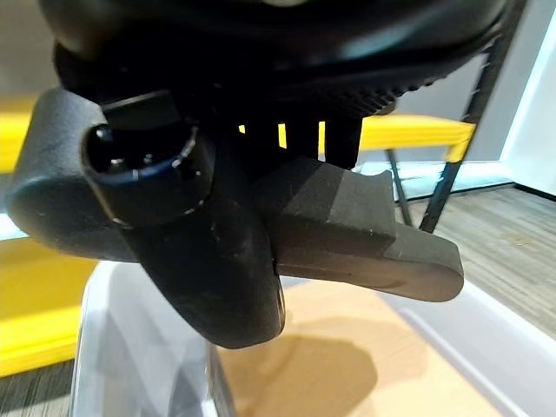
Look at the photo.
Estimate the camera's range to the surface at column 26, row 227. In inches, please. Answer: 2.5
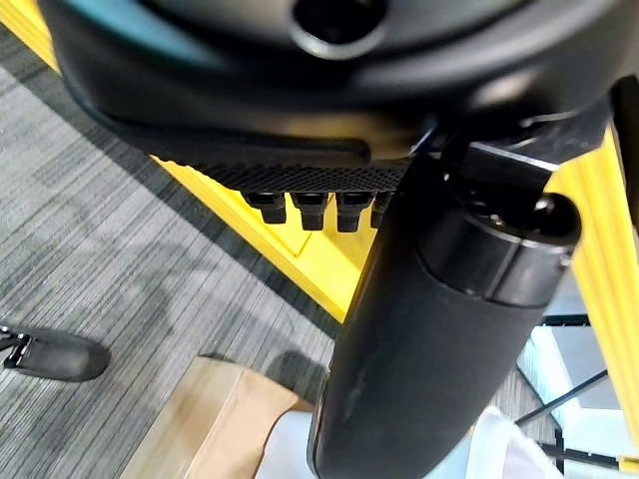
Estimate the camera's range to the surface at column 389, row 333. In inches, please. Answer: 2.7
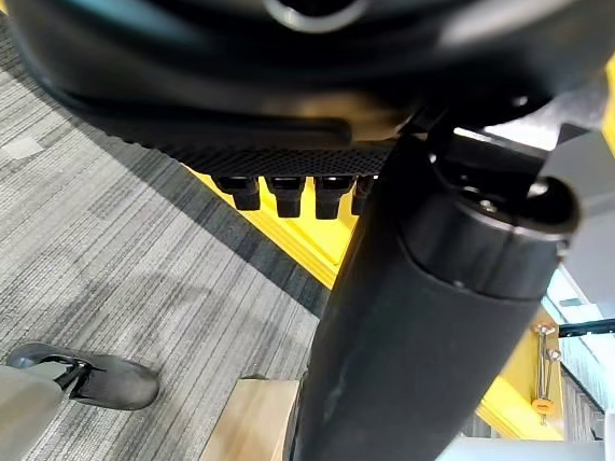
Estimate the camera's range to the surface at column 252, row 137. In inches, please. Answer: 2.6
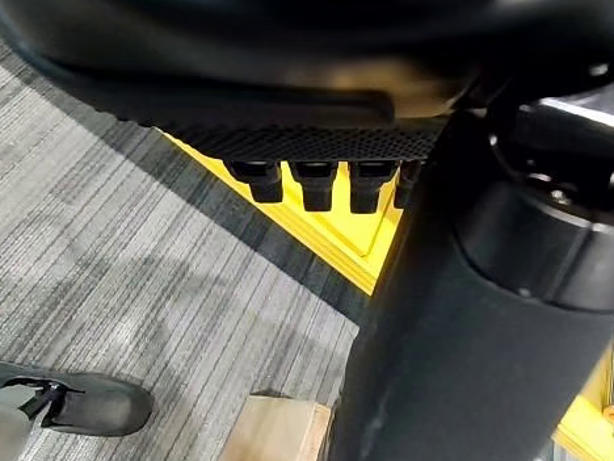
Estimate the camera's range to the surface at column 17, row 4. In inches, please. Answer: 2.1
